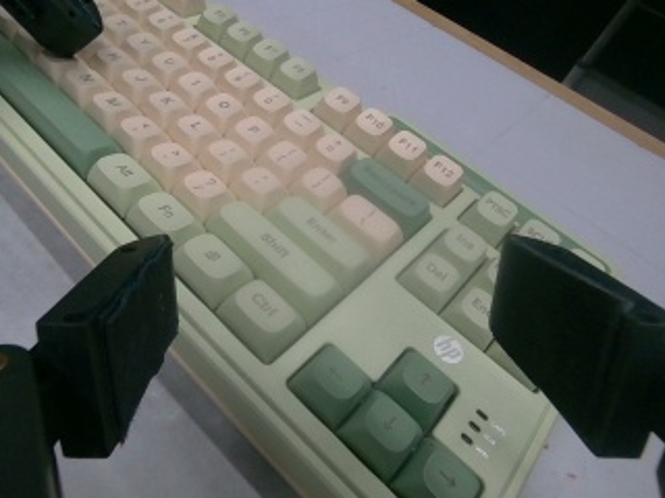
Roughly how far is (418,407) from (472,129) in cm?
23.0

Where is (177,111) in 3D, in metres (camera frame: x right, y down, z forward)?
(-0.064, -0.057, 0.180)

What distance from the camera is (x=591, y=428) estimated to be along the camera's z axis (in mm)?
75

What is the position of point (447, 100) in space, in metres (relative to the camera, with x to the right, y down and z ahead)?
(0.081, -0.106, 0.329)

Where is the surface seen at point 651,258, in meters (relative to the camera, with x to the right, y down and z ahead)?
(0.183, 0.005, 0.273)

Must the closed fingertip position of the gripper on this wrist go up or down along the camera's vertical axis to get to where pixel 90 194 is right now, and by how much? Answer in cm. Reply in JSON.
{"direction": "up", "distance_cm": 2.6}

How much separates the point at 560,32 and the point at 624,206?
4.747 feet

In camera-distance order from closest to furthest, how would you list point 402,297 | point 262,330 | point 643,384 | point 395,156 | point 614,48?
point 643,384, point 262,330, point 402,297, point 395,156, point 614,48

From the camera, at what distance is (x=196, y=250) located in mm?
140

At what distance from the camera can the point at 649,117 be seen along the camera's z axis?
1.423m

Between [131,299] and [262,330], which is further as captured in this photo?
[262,330]

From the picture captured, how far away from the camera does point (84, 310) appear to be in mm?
64

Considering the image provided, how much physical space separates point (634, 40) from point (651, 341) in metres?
1.651

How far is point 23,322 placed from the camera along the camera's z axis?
0.136 metres

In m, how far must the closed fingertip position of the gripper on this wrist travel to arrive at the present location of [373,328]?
0.042

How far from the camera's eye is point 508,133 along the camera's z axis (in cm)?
32.3

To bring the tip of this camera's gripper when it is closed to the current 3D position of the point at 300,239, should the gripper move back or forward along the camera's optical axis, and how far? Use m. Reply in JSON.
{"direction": "forward", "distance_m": 0.045}

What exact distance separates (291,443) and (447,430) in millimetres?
46

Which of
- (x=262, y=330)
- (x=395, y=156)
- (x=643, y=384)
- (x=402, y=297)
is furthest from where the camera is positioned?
(x=395, y=156)

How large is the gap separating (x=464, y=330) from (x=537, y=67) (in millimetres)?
1671

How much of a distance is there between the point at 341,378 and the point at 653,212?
0.921ft

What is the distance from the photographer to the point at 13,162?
0.161 m

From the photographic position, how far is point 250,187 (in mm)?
164

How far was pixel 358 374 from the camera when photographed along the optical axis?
130mm

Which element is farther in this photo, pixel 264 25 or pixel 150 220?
pixel 264 25

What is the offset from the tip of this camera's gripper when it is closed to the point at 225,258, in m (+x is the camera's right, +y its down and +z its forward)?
(-0.034, -0.003, 0.029)

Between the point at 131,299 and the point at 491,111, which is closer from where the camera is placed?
the point at 131,299
